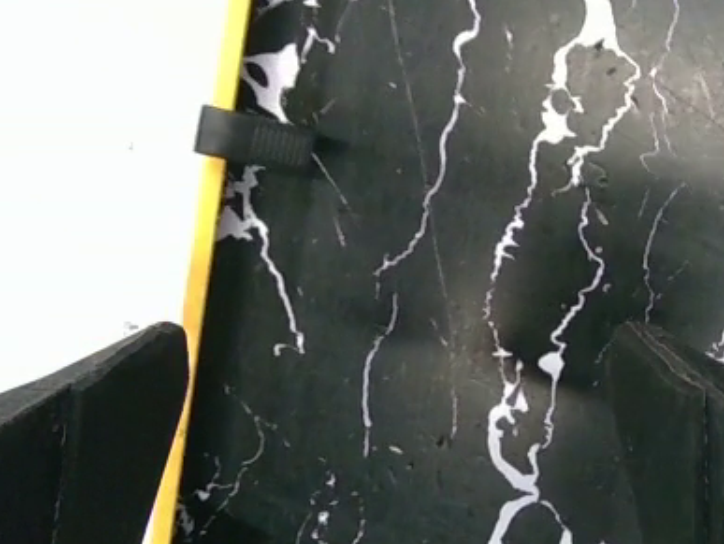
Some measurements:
more distant: the spot at (204, 208) or the spot at (68, 443) - The spot at (204, 208)
the yellow-framed whiteboard @ (6, 60) z-depth - 7.7 inches
the spot at (416, 15)/the spot at (708, 539) farther from lens - The spot at (416, 15)
the yellow-framed whiteboard @ (6, 60) → the spot at (249, 98) length - 2.7 inches
